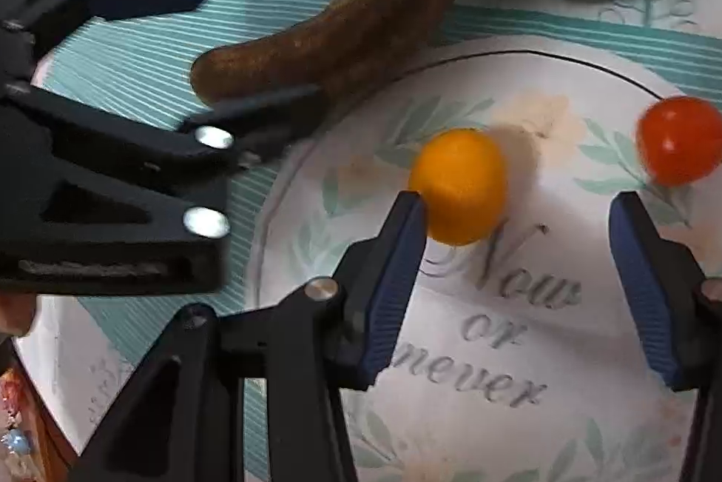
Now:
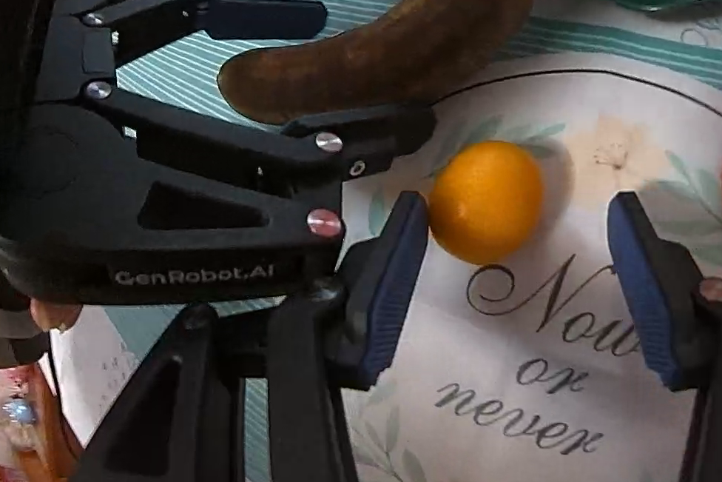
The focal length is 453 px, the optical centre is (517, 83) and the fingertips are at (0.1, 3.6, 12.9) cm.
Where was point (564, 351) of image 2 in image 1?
[503, 306]
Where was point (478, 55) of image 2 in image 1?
[407, 42]
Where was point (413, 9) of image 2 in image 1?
[348, 2]
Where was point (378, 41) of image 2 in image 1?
[320, 33]
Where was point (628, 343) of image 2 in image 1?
[561, 297]
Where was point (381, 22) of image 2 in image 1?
[322, 16]
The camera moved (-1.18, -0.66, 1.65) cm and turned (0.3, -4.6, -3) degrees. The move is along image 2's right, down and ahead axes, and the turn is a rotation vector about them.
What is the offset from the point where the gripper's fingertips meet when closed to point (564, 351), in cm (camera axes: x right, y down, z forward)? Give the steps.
In image 1: (503, 306)
Lens distortion: too large to triangulate
Depth ≈ 11.8 cm
Right of the camera ≈ 1.4 cm
Down from the camera ≈ 8.0 cm
From the fingertips = (right, down, depth) − fingertips = (1.4, 8.0, 11.8) − (0.1, 3.6, 12.9) = (1.3, 4.4, -1.1) cm
Between the fingers? no
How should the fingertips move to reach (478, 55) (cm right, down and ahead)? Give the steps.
In image 1: (407, 42)
Lens distortion: too large to triangulate
Depth ≈ 13.9 cm
Right of the camera = (x − centre x) × depth / focal length = (478 − 517) × 13.9 / 453 = -1.2 cm
Down from the camera = (y − centre y) × depth / focal length = (55 − 83) × 13.9 / 453 = -0.9 cm
From the fingertips = (right, down, depth) − fingertips = (-1.2, -0.9, 13.9) − (0.1, 3.6, 12.9) = (-1.3, -4.5, 1.0) cm
Between the fingers? no
